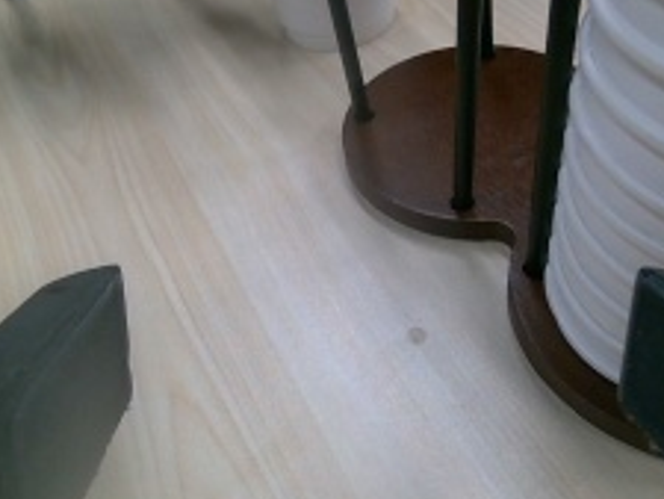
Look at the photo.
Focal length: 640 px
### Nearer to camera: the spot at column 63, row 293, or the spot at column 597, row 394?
spot at column 63, row 293

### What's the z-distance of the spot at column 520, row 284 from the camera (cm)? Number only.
20.4

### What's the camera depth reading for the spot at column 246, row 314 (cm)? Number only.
22.6

